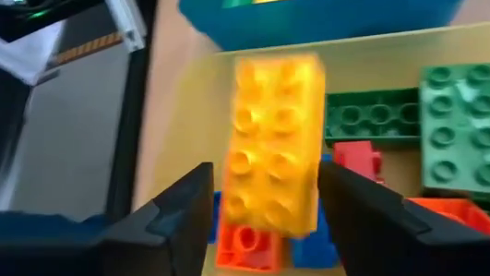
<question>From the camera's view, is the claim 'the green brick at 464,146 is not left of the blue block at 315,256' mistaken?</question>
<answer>no</answer>
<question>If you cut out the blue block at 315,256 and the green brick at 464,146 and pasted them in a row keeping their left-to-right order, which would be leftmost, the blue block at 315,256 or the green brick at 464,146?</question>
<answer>the blue block</answer>
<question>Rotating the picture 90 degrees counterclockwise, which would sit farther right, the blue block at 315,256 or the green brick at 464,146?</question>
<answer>the blue block</answer>
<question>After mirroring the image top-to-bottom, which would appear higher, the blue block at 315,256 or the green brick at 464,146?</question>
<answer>the blue block</answer>
